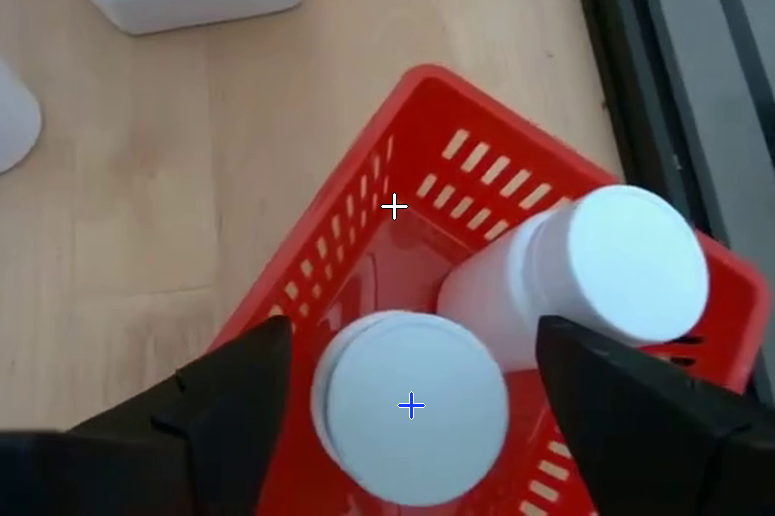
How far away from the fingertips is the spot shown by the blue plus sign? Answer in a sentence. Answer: The gap from the gripper tips to the spot shown by the blue plus sign is around 2cm.
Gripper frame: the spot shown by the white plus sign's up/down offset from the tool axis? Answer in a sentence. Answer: In the wrist view, the vertical jog that puts the tool tip in line with the spot shown by the white plus sign is 1cm up.
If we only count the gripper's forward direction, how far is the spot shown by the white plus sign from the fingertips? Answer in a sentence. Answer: Counting only the direction the gripper points, the spot shown by the white plus sign is ahead of the jaw tips by 7cm.
